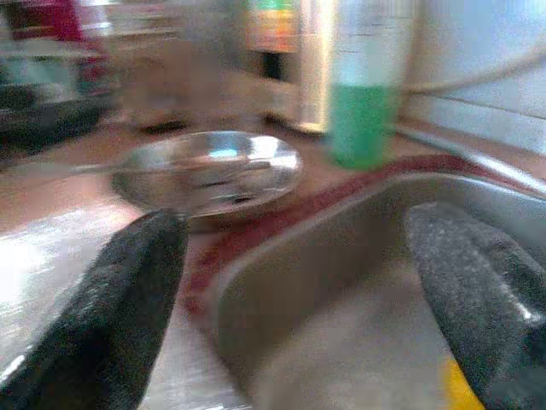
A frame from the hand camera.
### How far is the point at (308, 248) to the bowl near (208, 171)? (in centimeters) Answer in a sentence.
From the point at (308, 248) to the bowl near (208, 171) it is 12.3 cm.

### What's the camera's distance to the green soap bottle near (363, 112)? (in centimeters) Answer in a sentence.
Looking through the camera, the green soap bottle near (363, 112) is about 30.9 cm away.

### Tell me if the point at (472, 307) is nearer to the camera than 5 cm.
No.

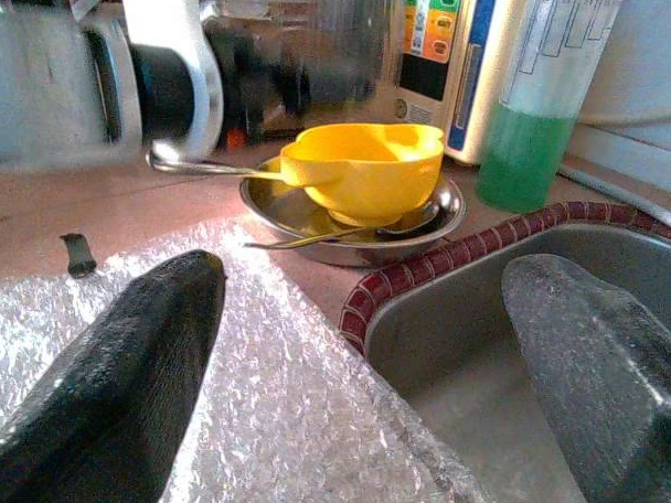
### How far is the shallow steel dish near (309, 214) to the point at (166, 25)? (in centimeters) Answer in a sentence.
From the shallow steel dish near (309, 214) to the point at (166, 25) it is 16.7 cm.

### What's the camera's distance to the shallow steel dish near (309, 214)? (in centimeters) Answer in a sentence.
Looking through the camera, the shallow steel dish near (309, 214) is about 33.6 cm away.

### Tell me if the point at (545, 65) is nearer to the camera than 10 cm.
No.

